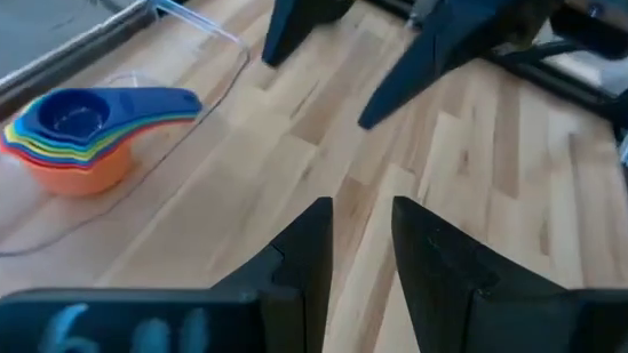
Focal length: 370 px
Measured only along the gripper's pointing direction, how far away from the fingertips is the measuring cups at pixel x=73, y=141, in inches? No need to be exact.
7 inches more.
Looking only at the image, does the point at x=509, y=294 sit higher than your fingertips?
No.
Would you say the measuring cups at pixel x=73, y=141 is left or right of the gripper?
Left!
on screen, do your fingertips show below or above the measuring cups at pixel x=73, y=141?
In the image, the fingertips are below the measuring cups at pixel x=73, y=141.
